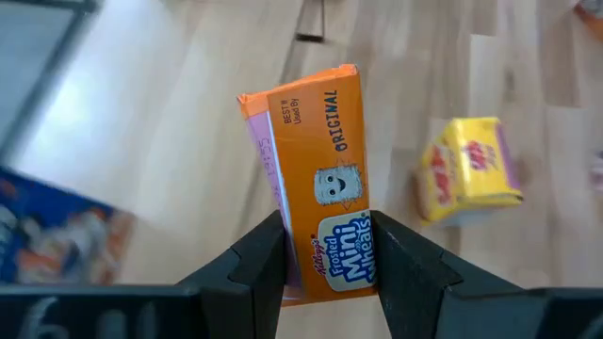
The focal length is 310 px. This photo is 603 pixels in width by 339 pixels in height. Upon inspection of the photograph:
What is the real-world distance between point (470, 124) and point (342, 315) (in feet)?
0.744

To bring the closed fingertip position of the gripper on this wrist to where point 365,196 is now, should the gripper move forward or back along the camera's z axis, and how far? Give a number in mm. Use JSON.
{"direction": "back", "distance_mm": 20}

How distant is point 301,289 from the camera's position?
93mm

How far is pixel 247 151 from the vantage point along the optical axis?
23.2cm

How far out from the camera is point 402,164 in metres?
0.373

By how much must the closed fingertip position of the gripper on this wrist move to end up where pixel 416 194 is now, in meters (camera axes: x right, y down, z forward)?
(0.123, 0.007, 0.249)

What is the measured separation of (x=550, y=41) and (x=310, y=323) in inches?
19.08

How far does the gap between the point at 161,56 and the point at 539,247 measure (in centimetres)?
43.0

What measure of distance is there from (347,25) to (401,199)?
27.0 centimetres

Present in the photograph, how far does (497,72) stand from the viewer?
1.330 feet

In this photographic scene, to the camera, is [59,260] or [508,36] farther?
[508,36]

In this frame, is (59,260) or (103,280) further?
(103,280)

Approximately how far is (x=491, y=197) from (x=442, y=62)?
258 mm

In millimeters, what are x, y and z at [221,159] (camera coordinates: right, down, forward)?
(-62, -9, 231)

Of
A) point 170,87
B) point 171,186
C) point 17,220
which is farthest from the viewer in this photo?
point 170,87

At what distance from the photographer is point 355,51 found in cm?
43.4

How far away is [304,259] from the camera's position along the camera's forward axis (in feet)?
0.299

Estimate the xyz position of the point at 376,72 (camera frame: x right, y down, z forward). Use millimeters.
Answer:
(100, -137, 420)

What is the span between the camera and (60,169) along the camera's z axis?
0.777 feet

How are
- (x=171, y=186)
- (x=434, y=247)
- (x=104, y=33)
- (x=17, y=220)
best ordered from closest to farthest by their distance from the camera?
(x=434, y=247), (x=17, y=220), (x=171, y=186), (x=104, y=33)

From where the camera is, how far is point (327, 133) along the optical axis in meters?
0.087

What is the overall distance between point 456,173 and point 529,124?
0.210 metres

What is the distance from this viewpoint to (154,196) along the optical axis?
224mm

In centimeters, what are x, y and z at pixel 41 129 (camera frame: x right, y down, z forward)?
(-21.7, -3.5, 25.0)

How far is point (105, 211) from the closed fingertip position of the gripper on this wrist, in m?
0.157

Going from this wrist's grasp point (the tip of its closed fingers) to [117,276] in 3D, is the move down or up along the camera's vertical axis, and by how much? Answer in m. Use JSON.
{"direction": "down", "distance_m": 0.052}

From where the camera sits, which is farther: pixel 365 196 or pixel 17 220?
pixel 17 220
